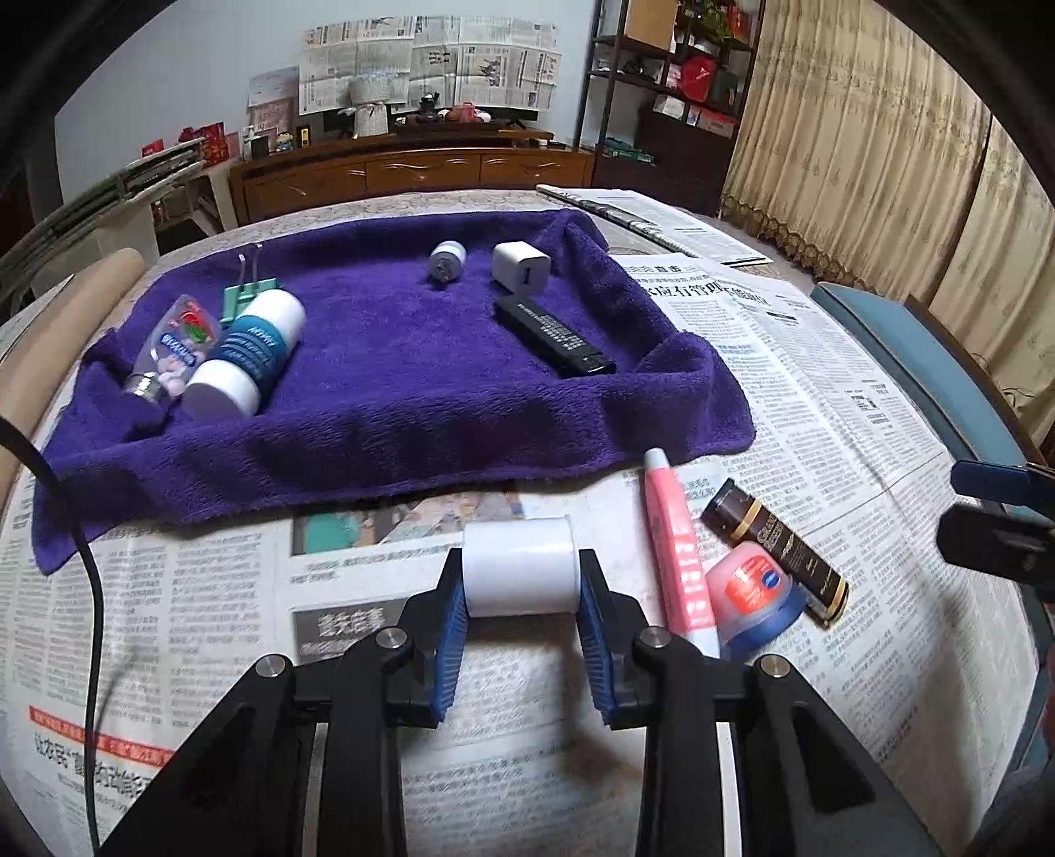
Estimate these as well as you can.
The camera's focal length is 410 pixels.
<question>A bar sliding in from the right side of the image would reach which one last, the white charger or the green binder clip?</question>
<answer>The green binder clip</answer>
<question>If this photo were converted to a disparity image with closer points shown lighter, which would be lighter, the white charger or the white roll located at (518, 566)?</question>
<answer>The white roll</answer>
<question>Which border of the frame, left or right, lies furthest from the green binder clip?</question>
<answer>Right</answer>
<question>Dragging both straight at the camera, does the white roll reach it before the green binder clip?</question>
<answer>Yes</answer>
